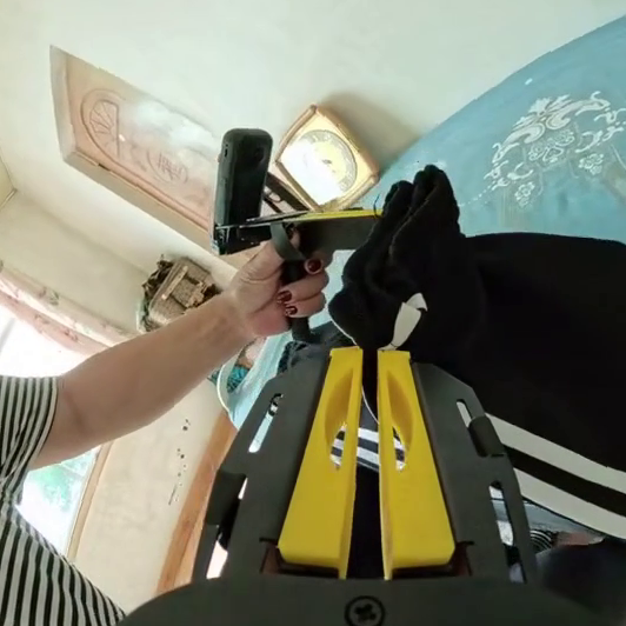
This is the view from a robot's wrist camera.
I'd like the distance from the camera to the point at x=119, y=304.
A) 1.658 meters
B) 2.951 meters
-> B)
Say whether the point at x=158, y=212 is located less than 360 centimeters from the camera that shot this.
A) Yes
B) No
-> A)
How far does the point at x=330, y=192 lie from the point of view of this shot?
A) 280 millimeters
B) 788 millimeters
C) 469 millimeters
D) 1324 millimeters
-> D)
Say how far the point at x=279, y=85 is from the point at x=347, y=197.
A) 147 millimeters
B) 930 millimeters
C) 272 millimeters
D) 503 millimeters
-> D)
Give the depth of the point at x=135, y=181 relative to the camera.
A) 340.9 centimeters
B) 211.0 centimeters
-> B)
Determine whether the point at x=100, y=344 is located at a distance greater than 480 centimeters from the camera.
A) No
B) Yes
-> A)
